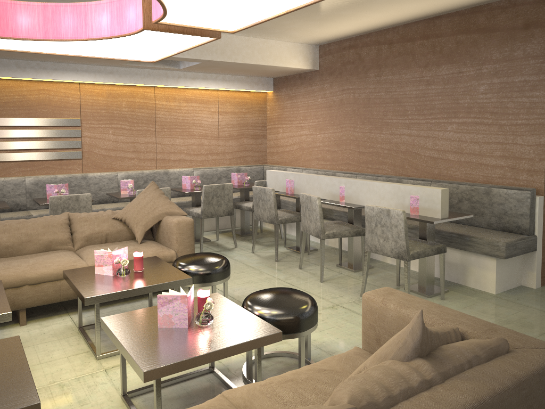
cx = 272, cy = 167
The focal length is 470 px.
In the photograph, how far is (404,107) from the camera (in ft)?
16.9

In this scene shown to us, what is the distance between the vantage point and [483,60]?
14.3ft

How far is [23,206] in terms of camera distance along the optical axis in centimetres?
543

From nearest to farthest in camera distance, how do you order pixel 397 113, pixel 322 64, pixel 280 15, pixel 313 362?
pixel 280 15, pixel 313 362, pixel 397 113, pixel 322 64

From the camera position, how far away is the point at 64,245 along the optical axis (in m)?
3.82

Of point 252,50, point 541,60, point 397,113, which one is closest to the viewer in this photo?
point 541,60

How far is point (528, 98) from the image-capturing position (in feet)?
13.3

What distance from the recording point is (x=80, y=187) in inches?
227

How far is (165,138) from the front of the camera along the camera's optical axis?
21.4 ft

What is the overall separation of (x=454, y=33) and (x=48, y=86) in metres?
4.62

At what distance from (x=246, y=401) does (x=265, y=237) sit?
14.3 feet

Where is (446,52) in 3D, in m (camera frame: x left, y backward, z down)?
(-1.74, -4.69, -1.15)

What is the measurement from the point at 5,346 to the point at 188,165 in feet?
15.6

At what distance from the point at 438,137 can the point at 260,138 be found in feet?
10.5

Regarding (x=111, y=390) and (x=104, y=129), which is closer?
(x=111, y=390)

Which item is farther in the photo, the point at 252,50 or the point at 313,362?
the point at 252,50

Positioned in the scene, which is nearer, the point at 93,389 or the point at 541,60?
the point at 93,389

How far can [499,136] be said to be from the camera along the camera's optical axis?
14.0ft

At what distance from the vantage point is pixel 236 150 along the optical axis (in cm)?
717

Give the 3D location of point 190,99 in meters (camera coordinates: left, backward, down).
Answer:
(1.16, -6.71, -0.96)

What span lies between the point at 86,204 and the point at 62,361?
2043 millimetres

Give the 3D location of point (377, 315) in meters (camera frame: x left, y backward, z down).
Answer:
(-0.44, -1.99, 0.63)

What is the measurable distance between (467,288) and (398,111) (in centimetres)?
207
